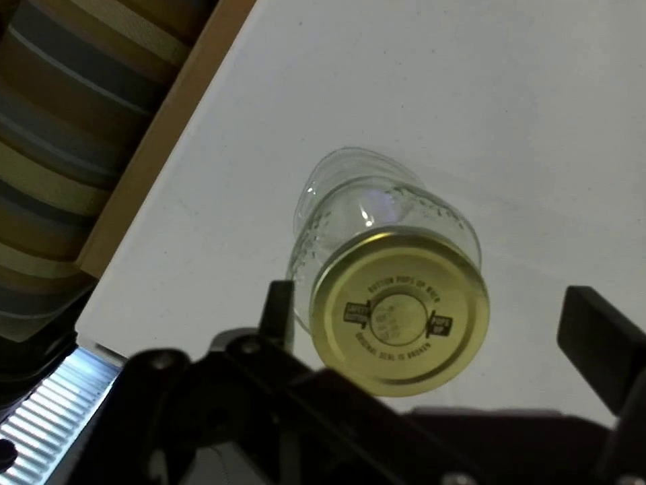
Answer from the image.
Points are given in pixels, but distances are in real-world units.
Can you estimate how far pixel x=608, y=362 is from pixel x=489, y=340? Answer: 26.2 cm
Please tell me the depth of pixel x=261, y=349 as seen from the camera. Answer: 11.5 cm
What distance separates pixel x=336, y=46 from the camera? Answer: 31.8 cm
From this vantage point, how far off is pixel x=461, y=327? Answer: 17.2 cm
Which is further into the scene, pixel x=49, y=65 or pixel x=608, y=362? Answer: Pixel x=49, y=65
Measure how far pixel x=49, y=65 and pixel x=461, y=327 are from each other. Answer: 33.8 cm
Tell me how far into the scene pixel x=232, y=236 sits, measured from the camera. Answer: 35.8 cm
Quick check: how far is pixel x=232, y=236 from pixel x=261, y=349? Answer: 25.0 cm
